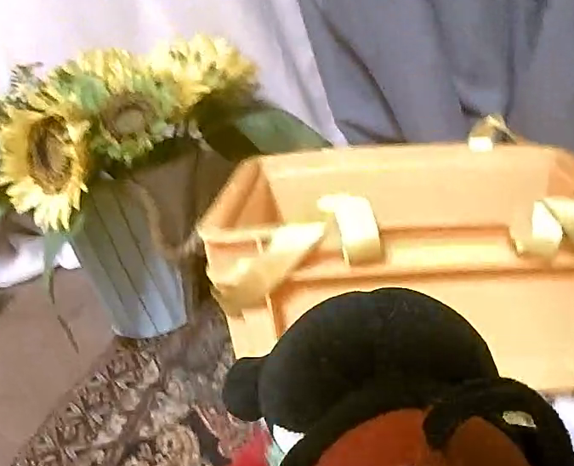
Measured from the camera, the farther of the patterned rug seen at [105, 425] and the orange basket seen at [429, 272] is the patterned rug.
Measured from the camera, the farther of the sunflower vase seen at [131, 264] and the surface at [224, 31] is the surface at [224, 31].
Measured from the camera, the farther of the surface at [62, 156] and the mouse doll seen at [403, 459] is the surface at [62, 156].
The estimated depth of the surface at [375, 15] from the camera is 49 cm.
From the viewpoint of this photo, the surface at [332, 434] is 9 cm away.
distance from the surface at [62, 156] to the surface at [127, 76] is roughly 8 cm
